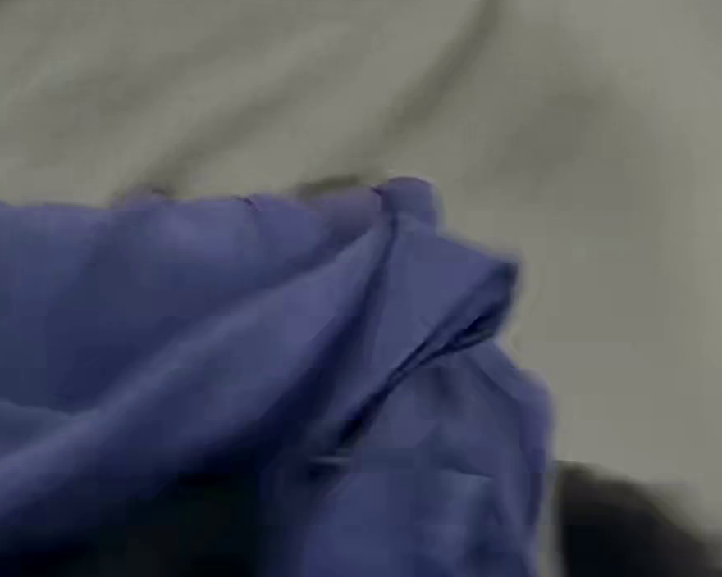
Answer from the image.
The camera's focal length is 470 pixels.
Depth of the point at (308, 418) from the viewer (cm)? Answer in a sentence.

The camera is separated from the point at (308, 418) by 8.4 cm.

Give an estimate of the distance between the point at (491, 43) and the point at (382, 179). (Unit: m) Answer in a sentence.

Measured point to point, the point at (491, 43) and the point at (382, 179) are 0.101 m apart.

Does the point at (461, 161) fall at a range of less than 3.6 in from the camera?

No

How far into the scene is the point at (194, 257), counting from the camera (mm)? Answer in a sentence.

The camera sees the point at (194, 257) at a depth of 79 mm.

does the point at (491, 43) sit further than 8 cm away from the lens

Yes

